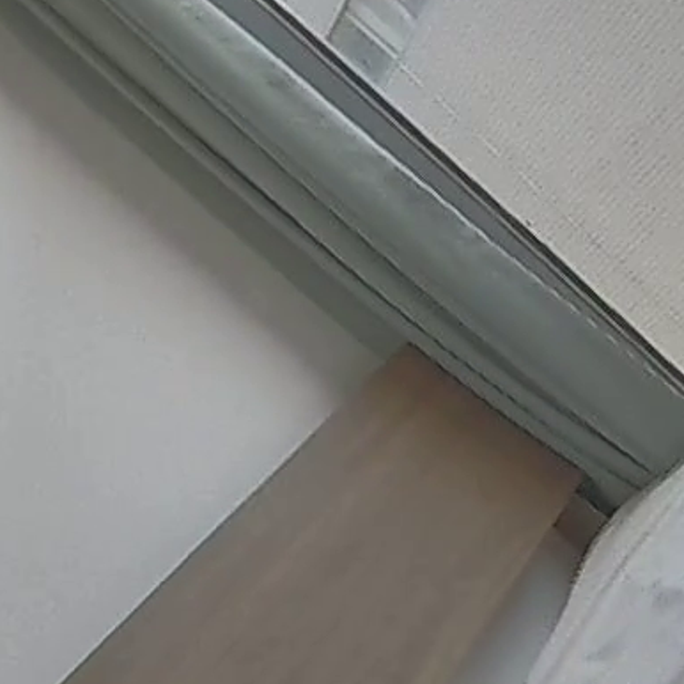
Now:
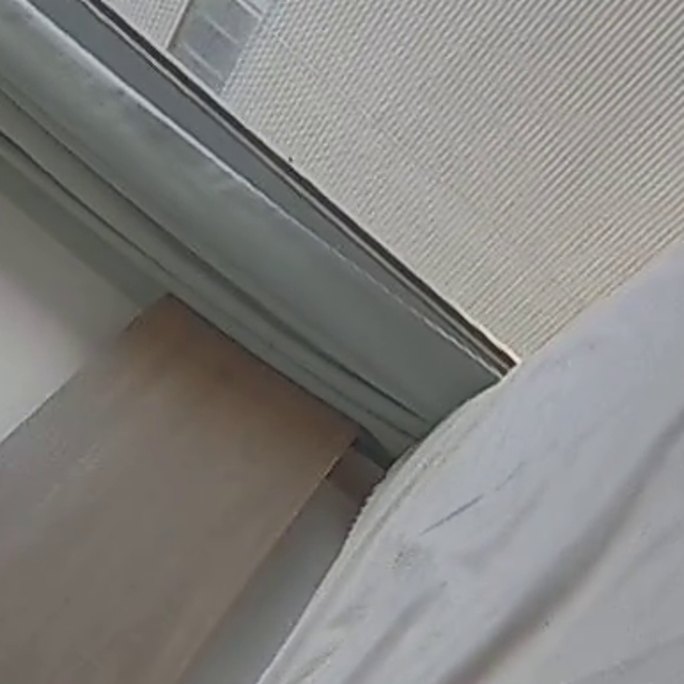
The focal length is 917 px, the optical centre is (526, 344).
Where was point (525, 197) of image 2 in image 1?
out of view
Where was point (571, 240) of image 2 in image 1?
out of view
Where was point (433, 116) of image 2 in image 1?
[674, 190]
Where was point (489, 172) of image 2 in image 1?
out of view
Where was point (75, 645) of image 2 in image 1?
[340, 671]
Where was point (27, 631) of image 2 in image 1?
[296, 657]
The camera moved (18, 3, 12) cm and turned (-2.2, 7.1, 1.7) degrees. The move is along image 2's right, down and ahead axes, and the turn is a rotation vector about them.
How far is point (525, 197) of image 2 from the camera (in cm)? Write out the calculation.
Same point in image 1: out of view, so can't triangulate
Depth by eye ≈ 131.1 cm
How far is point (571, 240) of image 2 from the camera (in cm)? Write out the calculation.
Same point in image 1: out of view, so can't triangulate
Depth by eye ≈ 132.1 cm
